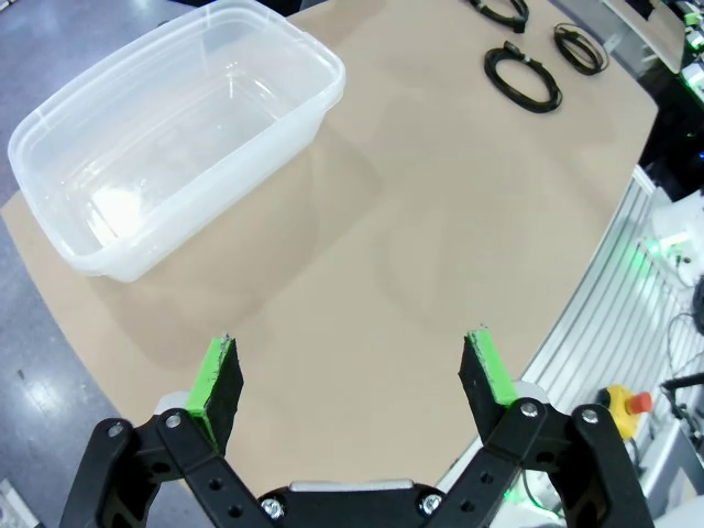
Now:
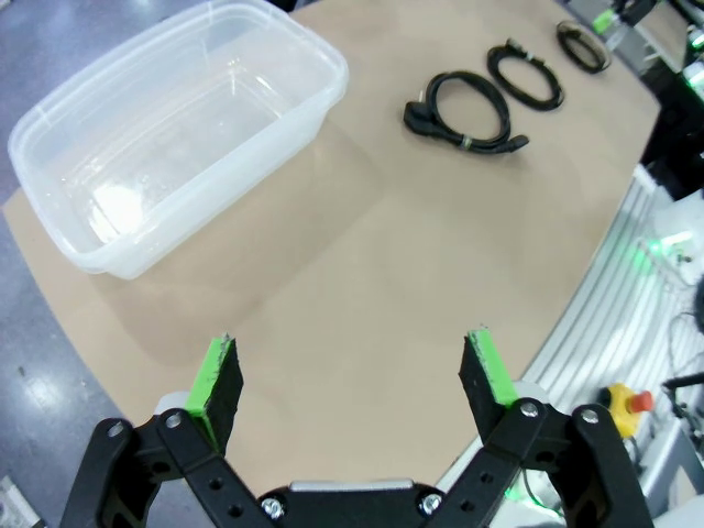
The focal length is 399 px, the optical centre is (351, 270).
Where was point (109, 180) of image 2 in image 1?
[108, 184]
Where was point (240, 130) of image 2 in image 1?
[238, 133]
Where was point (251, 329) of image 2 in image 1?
[251, 330]
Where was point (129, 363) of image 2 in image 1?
[128, 365]
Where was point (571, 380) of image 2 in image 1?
[570, 380]
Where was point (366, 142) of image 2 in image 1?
[364, 144]
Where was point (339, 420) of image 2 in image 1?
[337, 422]
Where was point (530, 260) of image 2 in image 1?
[528, 261]
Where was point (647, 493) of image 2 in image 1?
[647, 494]
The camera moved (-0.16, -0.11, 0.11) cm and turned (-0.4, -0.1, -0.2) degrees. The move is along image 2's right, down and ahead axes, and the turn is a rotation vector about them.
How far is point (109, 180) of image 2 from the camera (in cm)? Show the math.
Same point in image 1: (108, 184)
Lens distortion: too large to triangulate
Depth by eye ≈ 39.6 cm
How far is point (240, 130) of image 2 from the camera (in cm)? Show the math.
Same point in image 1: (238, 133)
Lens distortion: too large to triangulate
Depth by eye ≈ 44.9 cm
